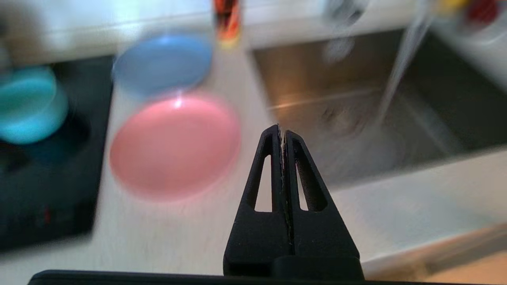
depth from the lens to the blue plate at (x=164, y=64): 22 in
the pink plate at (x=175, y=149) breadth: 8 in
